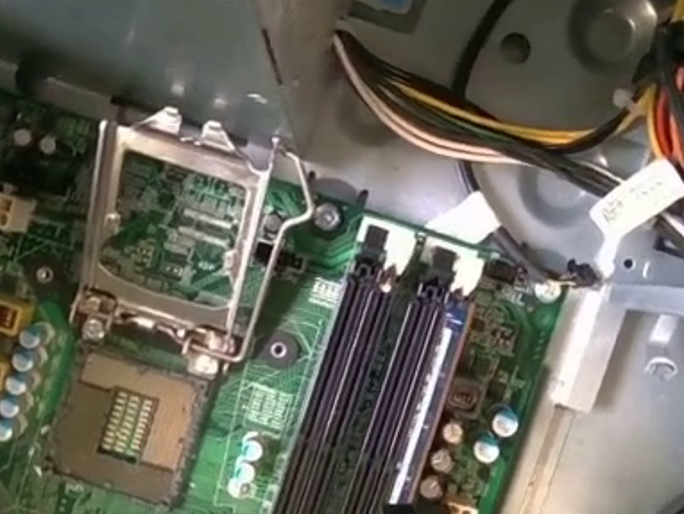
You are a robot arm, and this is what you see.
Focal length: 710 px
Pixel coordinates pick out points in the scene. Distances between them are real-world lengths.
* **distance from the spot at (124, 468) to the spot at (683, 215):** 0.185m
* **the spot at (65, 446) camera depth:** 0.215m
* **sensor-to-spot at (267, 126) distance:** 0.179m
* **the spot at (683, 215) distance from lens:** 0.206m
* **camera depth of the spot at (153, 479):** 0.215m
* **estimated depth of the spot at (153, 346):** 0.217m
